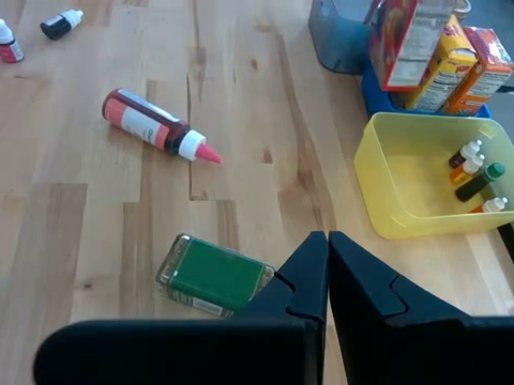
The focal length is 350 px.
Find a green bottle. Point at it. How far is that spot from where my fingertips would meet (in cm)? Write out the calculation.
Where the fingertips would meet: at (334, 251), depth ~ 10.9 cm
Green bottle: at (492, 172), depth ~ 38.4 cm
Ahead = object depth - fingertip depth = 38.4 - 10.9 = 27.5 cm
Right of the fingertips ~ 20.1 cm
Down from the fingertips ~ -4.0 cm
Distance = sqrt(ahead**2 + right**2 + down**2) = sqrt(27.5**2 + 20.1**2 + (-4.0)**2) = 34.3 cm
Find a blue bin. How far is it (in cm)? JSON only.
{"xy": [339, 31], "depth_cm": 43.5}
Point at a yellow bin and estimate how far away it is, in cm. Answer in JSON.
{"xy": [411, 142], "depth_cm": 42.2}
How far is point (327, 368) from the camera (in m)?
0.290
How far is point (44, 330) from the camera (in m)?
0.249
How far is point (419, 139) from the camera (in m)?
0.419
